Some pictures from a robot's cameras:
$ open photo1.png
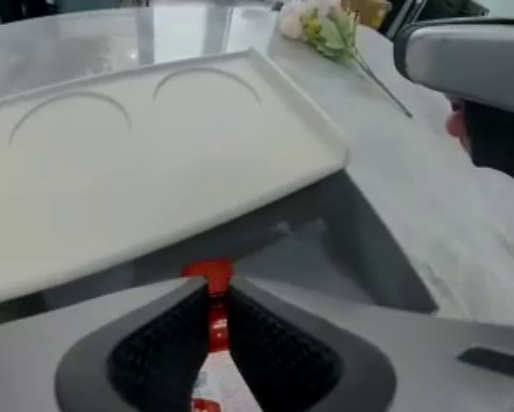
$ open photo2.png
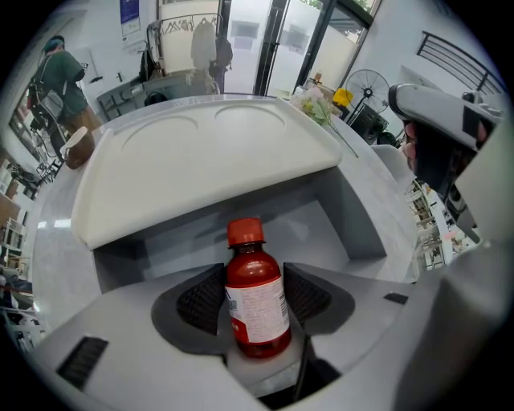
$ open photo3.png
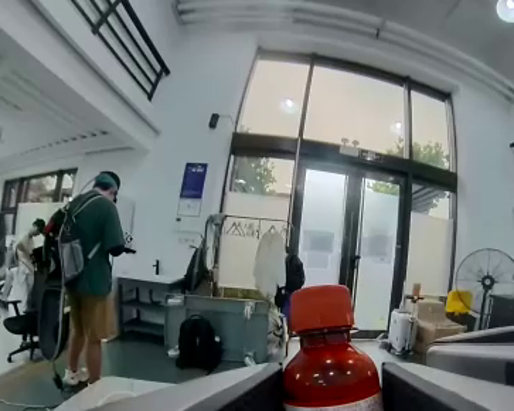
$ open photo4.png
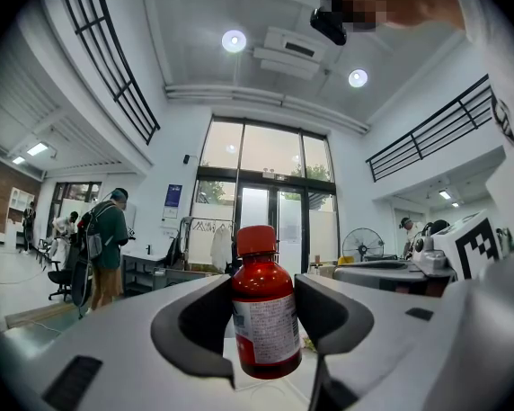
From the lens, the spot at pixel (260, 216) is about 2965 mm away.
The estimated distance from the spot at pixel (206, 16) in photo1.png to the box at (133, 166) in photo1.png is 412 mm.
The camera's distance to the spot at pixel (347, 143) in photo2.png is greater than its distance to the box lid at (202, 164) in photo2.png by 211 mm.
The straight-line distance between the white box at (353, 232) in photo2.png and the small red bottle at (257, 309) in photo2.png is 134 mm.
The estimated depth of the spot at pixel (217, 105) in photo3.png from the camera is 3098 mm.
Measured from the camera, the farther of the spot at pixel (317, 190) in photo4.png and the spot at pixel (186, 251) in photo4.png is the spot at pixel (317, 190) in photo4.png.
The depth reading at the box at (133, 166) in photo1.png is 140 mm.
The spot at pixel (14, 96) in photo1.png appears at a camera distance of 128 mm.
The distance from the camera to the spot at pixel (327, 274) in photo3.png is 2635 mm.
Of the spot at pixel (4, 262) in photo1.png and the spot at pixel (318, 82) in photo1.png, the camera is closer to the spot at pixel (4, 262) in photo1.png.
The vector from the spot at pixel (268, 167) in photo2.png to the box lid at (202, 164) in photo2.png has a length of 49 mm.
